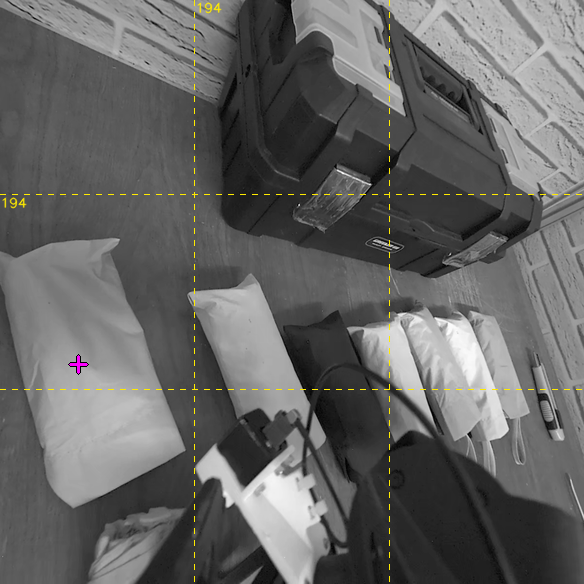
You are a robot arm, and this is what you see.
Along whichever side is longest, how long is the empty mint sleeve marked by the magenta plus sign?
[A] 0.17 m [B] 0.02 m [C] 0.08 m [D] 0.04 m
[A] 0.17 m
